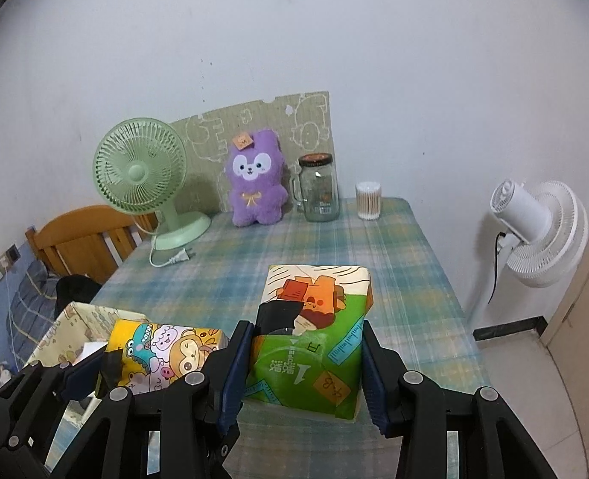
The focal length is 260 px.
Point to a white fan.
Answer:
(540, 232)

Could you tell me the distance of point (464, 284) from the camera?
2.505ft

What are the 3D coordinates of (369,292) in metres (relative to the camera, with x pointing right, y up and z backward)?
(0.035, -0.024, -0.117)

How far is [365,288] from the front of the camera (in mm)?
113

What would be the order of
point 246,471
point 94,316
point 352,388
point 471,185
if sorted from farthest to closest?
point 471,185 → point 94,316 → point 246,471 → point 352,388

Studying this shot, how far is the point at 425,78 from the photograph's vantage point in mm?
483

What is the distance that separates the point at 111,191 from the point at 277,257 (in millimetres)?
388

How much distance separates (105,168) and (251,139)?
0.337m

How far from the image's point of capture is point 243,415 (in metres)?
0.232

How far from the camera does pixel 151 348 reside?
107mm

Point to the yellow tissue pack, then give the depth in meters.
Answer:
(164, 352), 0.105 meters

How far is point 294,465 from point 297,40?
0.732 meters

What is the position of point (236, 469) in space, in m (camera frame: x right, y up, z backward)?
(-0.060, -0.220, -0.177)

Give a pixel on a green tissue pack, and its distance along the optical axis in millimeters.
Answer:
(310, 339), 100 millimeters

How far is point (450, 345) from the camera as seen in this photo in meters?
0.259

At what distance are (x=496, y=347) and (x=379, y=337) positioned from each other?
3.465 ft

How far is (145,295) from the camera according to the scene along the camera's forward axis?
44.6cm

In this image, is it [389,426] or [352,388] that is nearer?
[389,426]

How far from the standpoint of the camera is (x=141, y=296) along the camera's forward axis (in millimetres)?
444

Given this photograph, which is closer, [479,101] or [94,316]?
[94,316]
